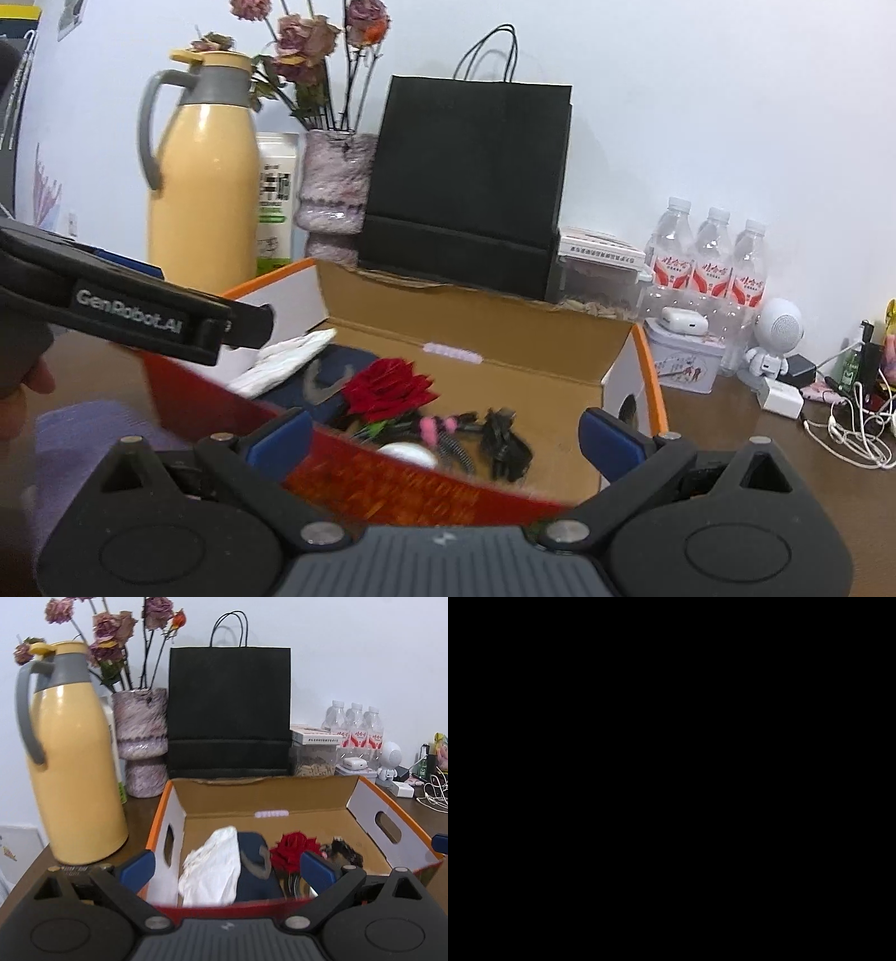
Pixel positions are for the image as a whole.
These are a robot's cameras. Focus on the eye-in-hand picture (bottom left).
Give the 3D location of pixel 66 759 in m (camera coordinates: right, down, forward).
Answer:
(-0.193, -0.027, 0.246)

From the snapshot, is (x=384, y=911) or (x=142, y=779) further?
(x=142, y=779)

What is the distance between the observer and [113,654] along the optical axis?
0.35m

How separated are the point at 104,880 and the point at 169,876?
0.17m

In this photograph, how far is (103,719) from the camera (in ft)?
0.98

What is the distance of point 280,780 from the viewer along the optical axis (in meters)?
0.37

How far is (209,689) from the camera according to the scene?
0.46 m

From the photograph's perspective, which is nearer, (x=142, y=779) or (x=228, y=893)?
(x=228, y=893)

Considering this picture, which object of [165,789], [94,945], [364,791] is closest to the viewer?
[94,945]

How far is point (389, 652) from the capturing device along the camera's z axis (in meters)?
0.51

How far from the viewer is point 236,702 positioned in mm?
464

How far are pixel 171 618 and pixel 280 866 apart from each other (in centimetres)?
42.9

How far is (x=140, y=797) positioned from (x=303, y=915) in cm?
50.0

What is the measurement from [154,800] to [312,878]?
43.1cm

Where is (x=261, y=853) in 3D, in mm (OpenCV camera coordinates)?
(42, 84, 260)

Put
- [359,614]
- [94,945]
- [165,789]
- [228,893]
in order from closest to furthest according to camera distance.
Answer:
[94,945] < [228,893] < [165,789] < [359,614]

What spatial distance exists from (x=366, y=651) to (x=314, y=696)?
0.755 feet

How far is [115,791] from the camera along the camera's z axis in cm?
32.9

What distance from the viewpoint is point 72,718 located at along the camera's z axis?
0.808 feet

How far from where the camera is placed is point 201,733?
481 millimetres

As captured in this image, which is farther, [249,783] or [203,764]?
[203,764]

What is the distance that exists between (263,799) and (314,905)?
1.040ft

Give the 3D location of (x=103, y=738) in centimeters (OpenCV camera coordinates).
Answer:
(-16.4, -5.8, 29.4)
